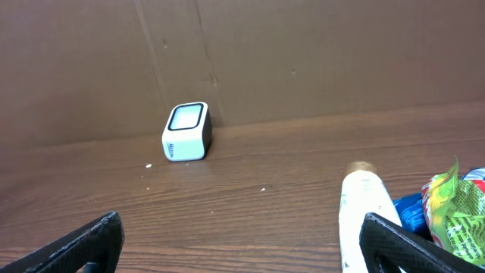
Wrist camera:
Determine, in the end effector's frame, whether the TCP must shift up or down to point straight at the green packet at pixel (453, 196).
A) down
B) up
A
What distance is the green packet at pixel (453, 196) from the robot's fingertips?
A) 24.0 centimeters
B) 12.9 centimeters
A
